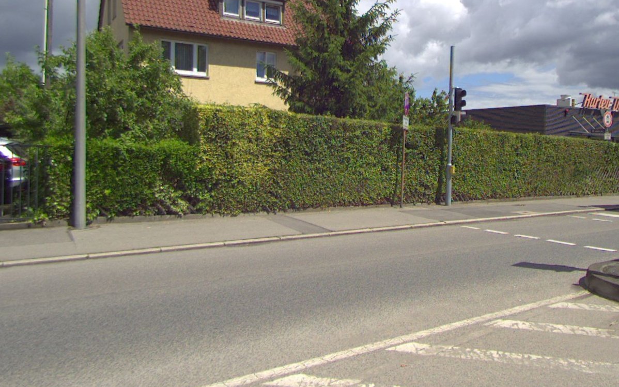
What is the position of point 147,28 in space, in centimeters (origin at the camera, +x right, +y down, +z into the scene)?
(-699, -684, 2203)

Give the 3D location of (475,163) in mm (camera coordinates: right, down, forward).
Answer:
(4902, -836, 14688)

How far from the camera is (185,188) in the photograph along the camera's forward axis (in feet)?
34.1

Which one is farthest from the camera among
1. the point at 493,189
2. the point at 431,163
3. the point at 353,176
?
the point at 493,189

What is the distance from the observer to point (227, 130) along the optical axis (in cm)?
1054

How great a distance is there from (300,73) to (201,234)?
8.08 metres

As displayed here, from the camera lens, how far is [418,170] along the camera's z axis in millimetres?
13526

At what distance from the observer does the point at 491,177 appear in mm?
15112

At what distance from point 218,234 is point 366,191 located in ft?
16.0

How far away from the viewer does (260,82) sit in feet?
81.4

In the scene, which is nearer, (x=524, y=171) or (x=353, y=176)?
(x=353, y=176)

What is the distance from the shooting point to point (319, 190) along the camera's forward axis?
1198 cm

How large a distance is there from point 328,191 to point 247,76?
13.9m

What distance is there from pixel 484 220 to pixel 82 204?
26.5 ft

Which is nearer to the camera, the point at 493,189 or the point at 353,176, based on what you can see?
the point at 353,176

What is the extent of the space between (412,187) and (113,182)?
24.4 ft

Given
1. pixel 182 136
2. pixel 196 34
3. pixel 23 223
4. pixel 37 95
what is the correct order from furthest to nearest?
pixel 196 34, pixel 182 136, pixel 37 95, pixel 23 223

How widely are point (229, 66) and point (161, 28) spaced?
11.1 feet

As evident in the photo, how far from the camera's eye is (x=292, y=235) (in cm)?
917

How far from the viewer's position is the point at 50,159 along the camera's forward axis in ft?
29.8

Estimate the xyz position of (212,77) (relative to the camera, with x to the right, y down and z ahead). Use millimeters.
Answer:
(-4500, -5178, 23601)

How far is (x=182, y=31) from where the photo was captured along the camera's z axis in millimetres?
22640

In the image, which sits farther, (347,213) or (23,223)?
(347,213)
